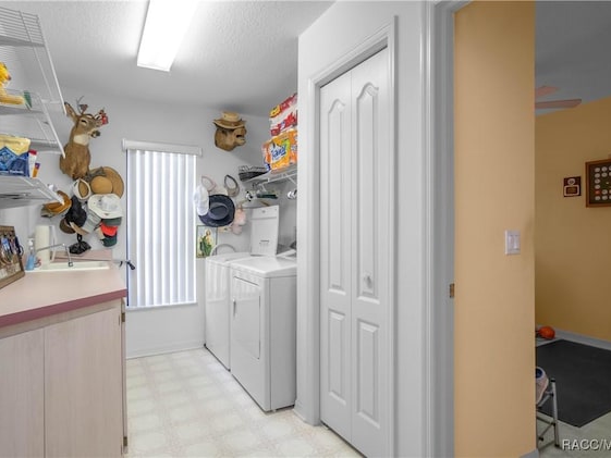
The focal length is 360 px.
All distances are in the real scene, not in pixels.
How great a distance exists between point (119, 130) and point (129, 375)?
2286 millimetres

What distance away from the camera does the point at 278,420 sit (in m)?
2.34

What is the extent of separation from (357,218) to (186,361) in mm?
2385

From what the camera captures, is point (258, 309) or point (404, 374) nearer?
point (404, 374)

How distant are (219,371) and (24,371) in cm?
228

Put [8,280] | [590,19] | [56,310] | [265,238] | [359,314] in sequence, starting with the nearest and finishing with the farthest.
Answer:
1. [56,310]
2. [8,280]
3. [359,314]
4. [590,19]
5. [265,238]

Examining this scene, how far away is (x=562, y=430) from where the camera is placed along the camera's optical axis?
223 centimetres

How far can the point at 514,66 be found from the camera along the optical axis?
184cm

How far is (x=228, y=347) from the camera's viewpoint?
10.2 ft

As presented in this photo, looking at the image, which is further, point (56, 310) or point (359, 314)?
point (359, 314)

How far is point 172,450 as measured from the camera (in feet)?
6.58

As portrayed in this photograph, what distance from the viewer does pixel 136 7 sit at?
6.71ft

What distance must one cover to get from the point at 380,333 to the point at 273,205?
229cm

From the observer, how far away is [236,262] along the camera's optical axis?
2.94m

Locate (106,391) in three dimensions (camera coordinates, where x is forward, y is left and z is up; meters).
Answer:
(1.36, 0.76, -0.62)

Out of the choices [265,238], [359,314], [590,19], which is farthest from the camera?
[265,238]

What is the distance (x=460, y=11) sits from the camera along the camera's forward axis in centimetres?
164

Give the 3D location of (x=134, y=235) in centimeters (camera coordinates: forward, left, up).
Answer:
(357, 171, -7)

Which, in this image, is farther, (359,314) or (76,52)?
(76,52)

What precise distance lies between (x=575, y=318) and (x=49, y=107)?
5504 mm

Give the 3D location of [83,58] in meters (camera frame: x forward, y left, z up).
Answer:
(2.65, 1.65, 1.27)

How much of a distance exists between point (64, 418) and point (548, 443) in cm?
243

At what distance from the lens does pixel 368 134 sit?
1.94 m
